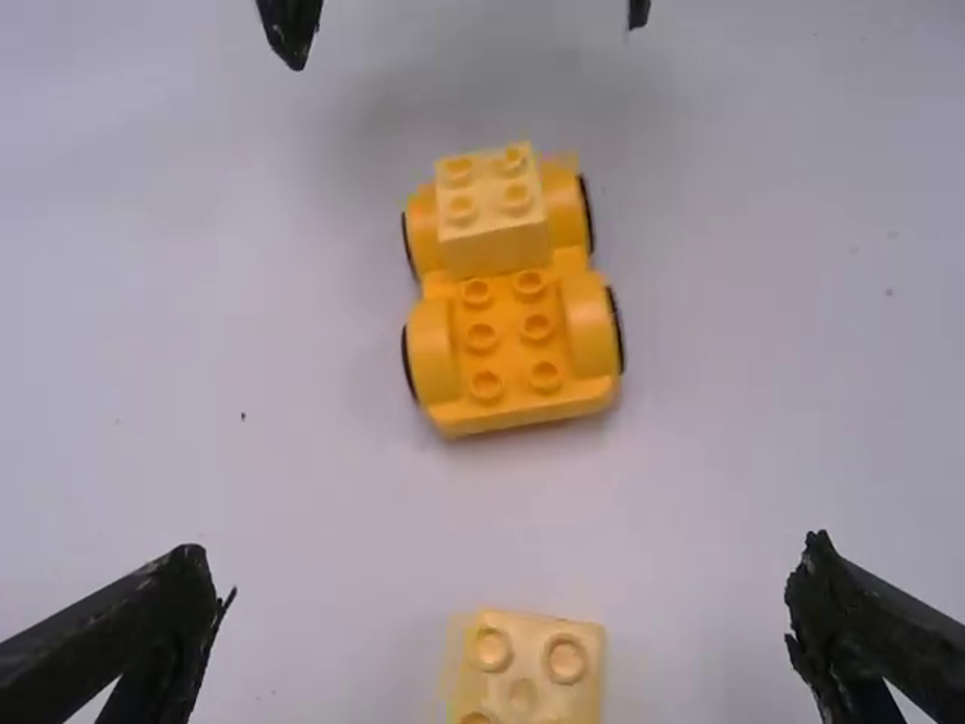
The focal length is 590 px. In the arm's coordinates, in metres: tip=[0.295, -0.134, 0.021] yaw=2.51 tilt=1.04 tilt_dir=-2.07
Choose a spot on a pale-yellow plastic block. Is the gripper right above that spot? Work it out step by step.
Pale-yellow plastic block: pixel (529, 665)
Where the gripper would land: (538, 621)
Gap right in the picture ≈ -0.002 m
Gap up in the picture ≈ -0.009 m
Picture right, in the arm's axes = (cos(yaw), sin(yaw)) = (cos(2.51), sin(2.51)) = (-0.807, 0.590)
Picture up, in the arm's axes = (-sin(yaw), cos(yaw)) = (-0.590, -0.807)
Move = gap right × picture right + gap up × picture up = -0.002 × (-0.807, 0.590) + (-0.009) × (-0.590, -0.807) = (0.007, 0.006) m
New position = tip + move = (0.295, -0.134) + (0.007, 0.006) = (0.302, -0.128) m
Distance to move = √(0.007² + 0.006²) = 0.009 m
Lined up (within 0.02 m)? 0.009 < 0.02, so yes
